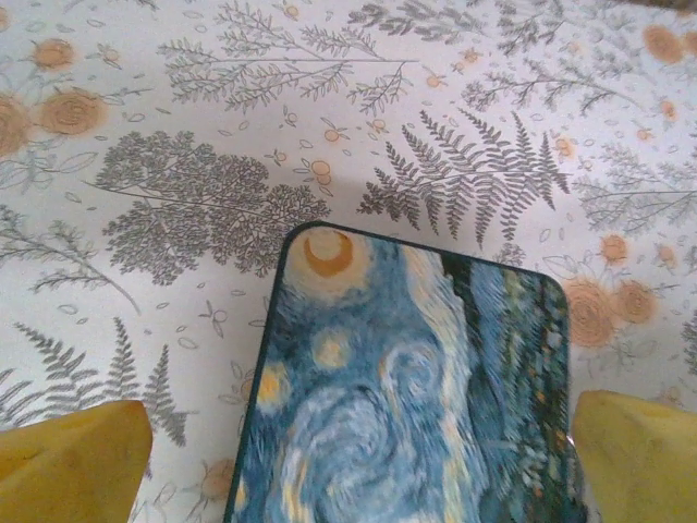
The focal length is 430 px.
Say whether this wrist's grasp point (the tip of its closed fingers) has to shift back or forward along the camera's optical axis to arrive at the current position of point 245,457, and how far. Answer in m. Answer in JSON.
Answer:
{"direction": "forward", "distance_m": 0.048}

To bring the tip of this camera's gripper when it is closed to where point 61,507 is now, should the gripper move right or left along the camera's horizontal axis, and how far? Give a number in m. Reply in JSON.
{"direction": "left", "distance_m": 0.049}

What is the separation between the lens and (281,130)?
26.2cm

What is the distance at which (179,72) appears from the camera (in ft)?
0.841

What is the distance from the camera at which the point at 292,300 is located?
0.159m

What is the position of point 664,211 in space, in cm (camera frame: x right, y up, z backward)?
(23.5, 3.8, -31.6)

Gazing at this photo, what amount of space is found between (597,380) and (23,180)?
351mm

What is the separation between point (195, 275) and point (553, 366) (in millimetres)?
180

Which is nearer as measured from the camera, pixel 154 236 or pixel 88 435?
pixel 88 435

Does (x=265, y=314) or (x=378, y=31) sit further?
(x=378, y=31)

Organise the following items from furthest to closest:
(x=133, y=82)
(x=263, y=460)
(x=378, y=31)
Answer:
(x=378, y=31), (x=133, y=82), (x=263, y=460)

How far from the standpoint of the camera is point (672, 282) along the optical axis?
300mm

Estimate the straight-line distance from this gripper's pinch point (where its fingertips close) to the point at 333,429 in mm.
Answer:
63

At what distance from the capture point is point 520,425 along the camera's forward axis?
167mm

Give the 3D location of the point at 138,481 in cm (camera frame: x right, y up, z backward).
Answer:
(-4.7, -4.8, -9.2)

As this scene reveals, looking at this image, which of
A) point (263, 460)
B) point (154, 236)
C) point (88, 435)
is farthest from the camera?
point (154, 236)

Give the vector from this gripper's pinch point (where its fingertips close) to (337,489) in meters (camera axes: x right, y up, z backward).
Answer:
(-0.007, -0.044, -0.052)

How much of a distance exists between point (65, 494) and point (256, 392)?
81 mm

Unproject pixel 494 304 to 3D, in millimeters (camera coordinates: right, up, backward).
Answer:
(60, -18, -178)

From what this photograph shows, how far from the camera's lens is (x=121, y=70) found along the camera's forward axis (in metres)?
0.248

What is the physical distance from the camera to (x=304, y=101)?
0.888ft

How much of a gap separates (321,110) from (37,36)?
168 mm

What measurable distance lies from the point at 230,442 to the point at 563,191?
26.9 centimetres

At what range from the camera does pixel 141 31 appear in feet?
0.845

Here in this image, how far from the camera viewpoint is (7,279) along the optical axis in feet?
0.678

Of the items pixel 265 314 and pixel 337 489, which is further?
pixel 265 314

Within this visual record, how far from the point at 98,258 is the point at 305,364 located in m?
0.137
